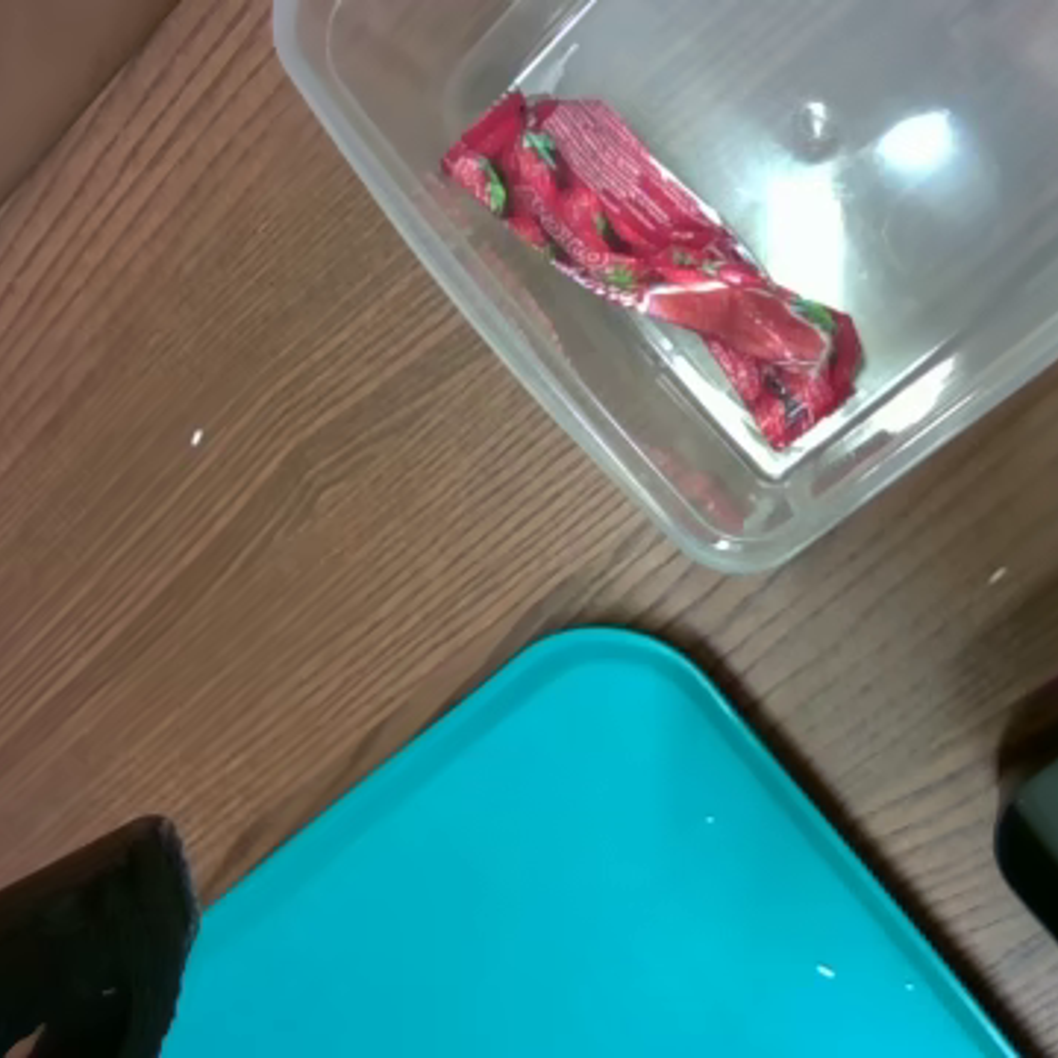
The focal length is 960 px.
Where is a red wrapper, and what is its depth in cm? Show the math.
Position in the image: (650, 265)
Opposite edges: (487, 108), (843, 401)
Size in the image = √((843 − 487)² + (401 − 108)²) = 461 px
Actual size ≈ 13.4 cm
Distance = focal length × actual size / size in the image = 960 × 13.4 / 461 = 27.9 cm
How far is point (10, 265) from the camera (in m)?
0.377
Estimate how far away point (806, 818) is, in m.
0.321
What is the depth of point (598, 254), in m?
0.279
